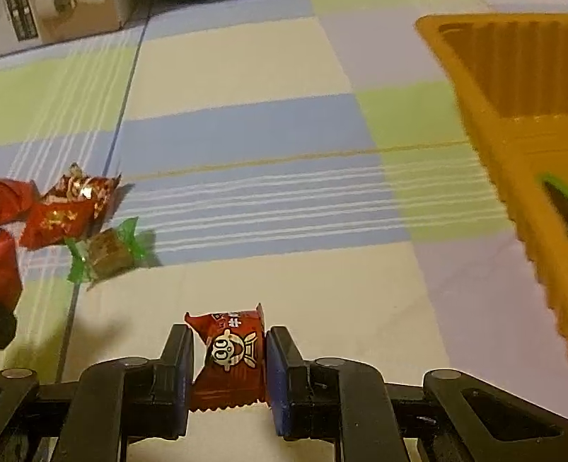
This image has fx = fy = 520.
In this picture, how far from the camera is pixel <176, 139>?
Answer: About 35.3 cm.
Report the depth value at pixel <35, 177>.
Answer: About 34.2 cm.
Determine whether pixel <513, 295> is positioned farther from the camera than pixel <252, 157>.
Answer: No.
How far into the scene is pixel <351, 325>, counting from the camera?
Answer: About 23.5 cm.
Distance of pixel <541, 439> from the lens?
Answer: About 6.8 cm.
